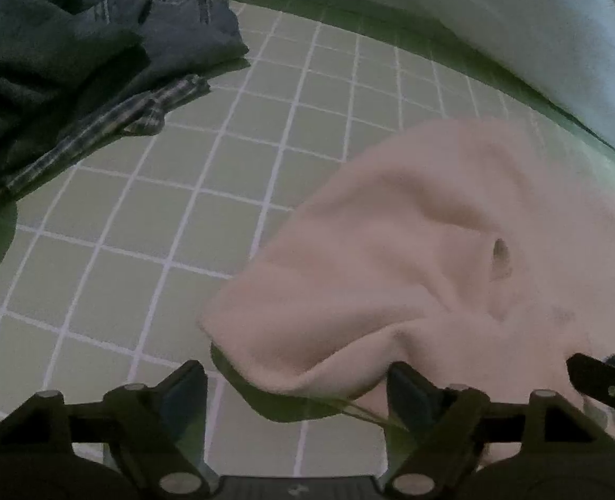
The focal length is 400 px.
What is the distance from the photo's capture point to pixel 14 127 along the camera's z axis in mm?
163

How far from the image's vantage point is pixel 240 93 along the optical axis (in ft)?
0.805

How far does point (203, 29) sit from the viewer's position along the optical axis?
24.5 cm

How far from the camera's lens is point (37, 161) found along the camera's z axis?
177 mm

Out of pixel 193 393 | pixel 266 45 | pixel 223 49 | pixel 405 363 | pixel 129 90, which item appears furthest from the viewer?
pixel 266 45

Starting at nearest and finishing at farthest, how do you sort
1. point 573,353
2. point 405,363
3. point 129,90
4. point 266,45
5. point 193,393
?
1. point 193,393
2. point 405,363
3. point 573,353
4. point 129,90
5. point 266,45

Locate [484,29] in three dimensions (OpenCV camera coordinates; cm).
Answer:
(16.1, -20.3, 29.2)

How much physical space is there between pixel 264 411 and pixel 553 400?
11.0cm

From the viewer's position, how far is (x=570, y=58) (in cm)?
27.8

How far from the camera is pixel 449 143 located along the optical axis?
236 millimetres

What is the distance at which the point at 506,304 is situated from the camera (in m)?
0.168

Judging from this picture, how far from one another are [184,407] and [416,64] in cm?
33.3

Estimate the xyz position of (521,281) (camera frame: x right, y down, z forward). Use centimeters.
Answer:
(10.8, 1.5, 17.7)

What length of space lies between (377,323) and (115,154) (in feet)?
0.546

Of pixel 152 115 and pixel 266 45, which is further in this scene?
pixel 266 45

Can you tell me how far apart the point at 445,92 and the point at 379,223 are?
184 mm

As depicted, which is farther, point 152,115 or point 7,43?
point 152,115

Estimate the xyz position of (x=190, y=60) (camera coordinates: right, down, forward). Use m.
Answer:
(-0.075, -0.125, 0.229)

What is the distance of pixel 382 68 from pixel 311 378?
26.5 cm

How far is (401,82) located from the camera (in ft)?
0.970

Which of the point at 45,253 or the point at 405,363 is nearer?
the point at 405,363

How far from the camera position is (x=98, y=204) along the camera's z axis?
7.15 inches

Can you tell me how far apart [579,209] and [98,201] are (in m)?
0.344
